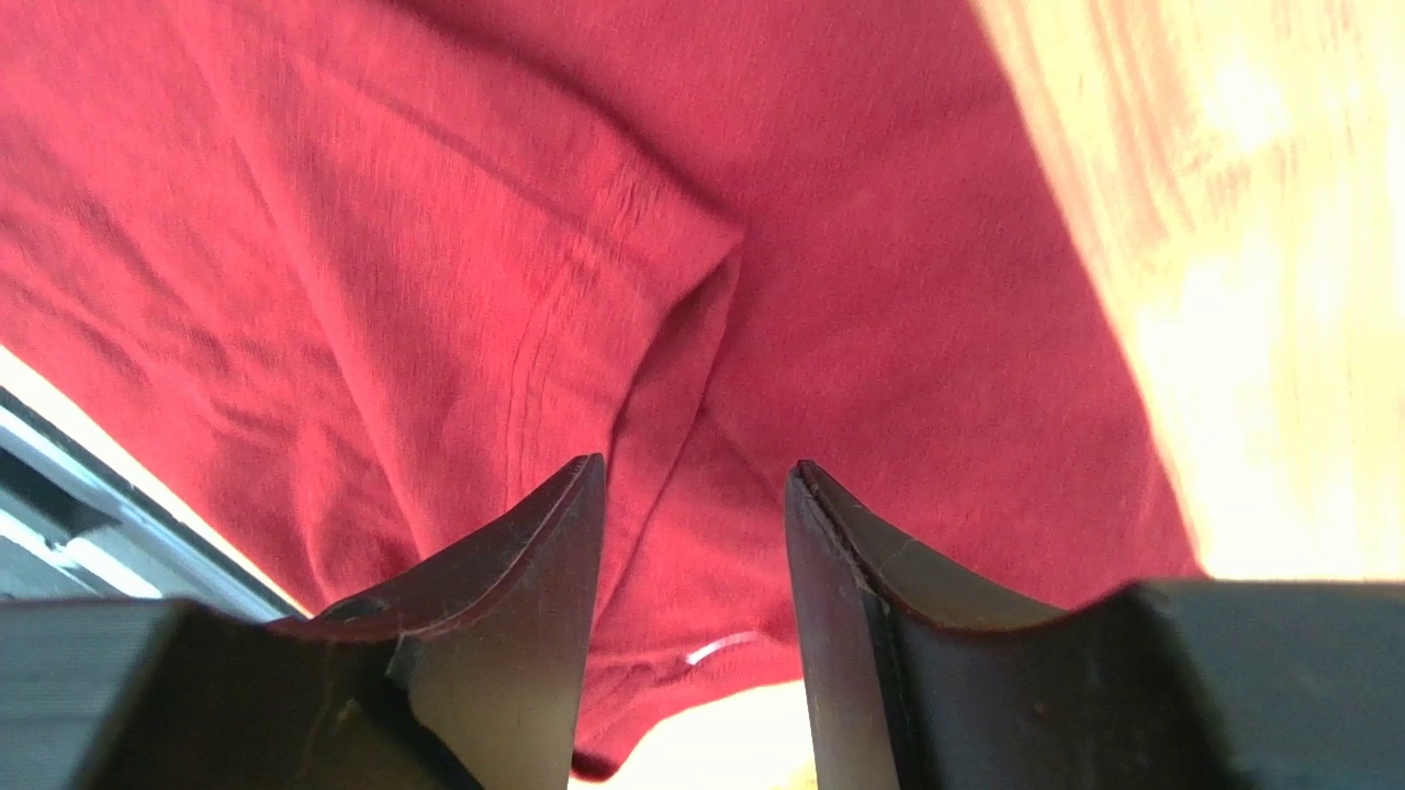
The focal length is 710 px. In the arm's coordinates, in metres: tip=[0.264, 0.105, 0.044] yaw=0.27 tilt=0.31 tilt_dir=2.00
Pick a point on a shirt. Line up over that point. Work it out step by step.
Shirt: pixel (413, 248)
Spot straight below the gripper: (696, 404)
Gap right in the picture ~ -0.061 m
Gap up in the picture ~ 0.040 m
Picture right, in the arm's axes = (cos(yaw), sin(yaw)) = (cos(0.27), sin(0.27)) = (0.964, 0.267)
Picture up, in the arm's axes = (-sin(yaw), cos(yaw)) = (-0.267, 0.964)
Move = gap right * picture right + gap up * picture up = -0.061 * (0.964, 0.267) + 0.040 * (-0.267, 0.964) = (-0.069, 0.022) m
Goal = tip + move = (0.264, 0.105) + (-0.069, 0.022) = (0.195, 0.127) m
Length of the move = sqrt((-0.069)**2 + 0.022**2) = 0.072 m
Lined up before moving (within 0.02 m)? 0.072 >= 0.02, so no
